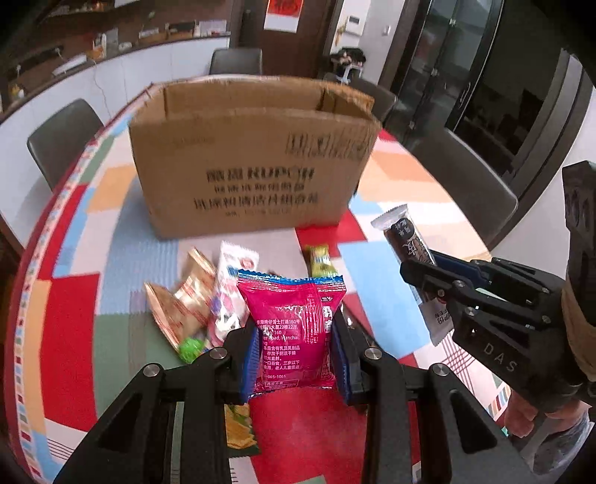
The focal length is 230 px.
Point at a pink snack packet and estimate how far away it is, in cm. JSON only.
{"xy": [294, 328], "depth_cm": 9.9}
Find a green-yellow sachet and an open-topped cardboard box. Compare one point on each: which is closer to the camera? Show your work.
Green-yellow sachet: pixel (320, 259), depth ≈ 24.6 cm
Open-topped cardboard box: pixel (253, 168), depth ≈ 19.1 cm
Compare the depths: 19.1 < 24.6
Closer to the camera: open-topped cardboard box
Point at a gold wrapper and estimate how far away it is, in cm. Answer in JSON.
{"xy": [183, 302], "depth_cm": 17.1}
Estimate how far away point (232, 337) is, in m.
0.090
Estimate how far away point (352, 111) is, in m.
0.223
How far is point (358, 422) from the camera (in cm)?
16.1
